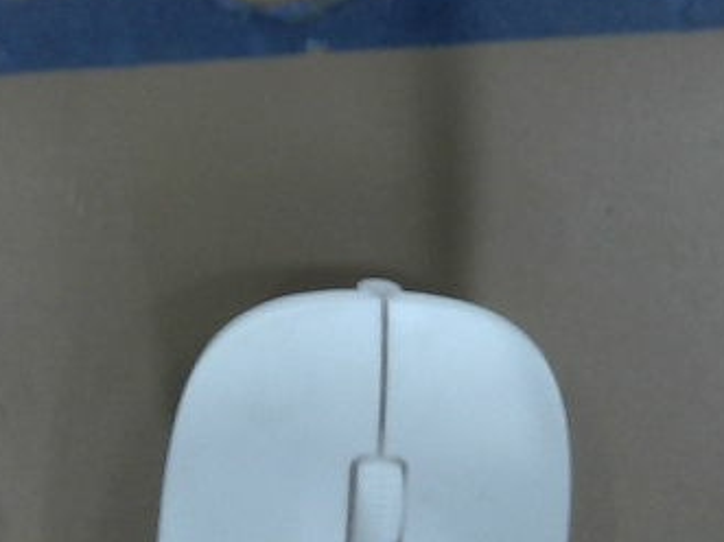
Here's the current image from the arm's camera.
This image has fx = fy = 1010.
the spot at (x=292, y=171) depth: 13.7 cm
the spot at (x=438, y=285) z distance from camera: 14.5 cm
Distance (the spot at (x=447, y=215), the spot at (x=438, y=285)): 1.0 cm
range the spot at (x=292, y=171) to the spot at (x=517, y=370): 4.0 cm
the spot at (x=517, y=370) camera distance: 13.3 cm
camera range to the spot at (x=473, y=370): 13.2 cm
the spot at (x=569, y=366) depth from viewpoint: 15.2 cm
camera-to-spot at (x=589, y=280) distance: 14.8 cm
